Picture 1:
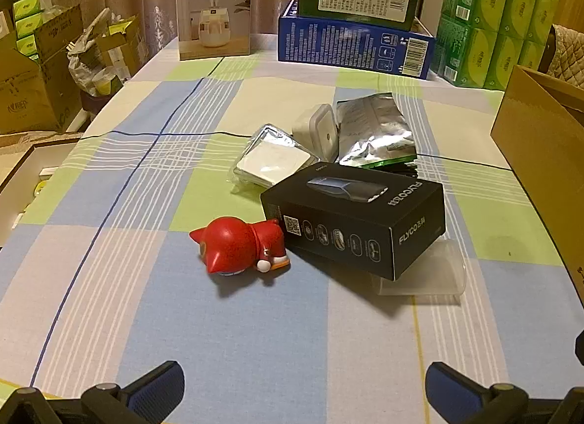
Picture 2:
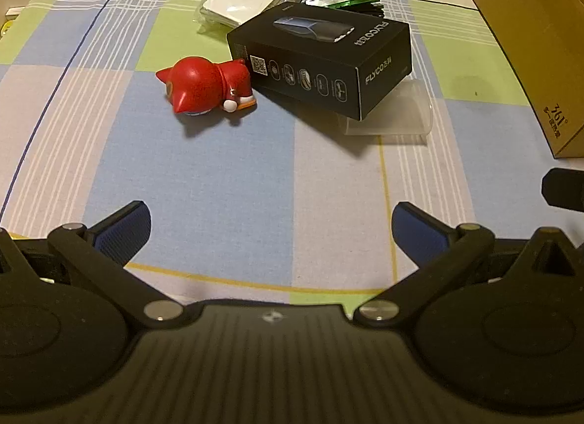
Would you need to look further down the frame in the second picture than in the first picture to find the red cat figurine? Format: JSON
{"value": "no"}
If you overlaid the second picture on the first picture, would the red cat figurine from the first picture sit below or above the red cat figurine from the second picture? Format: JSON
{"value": "below"}
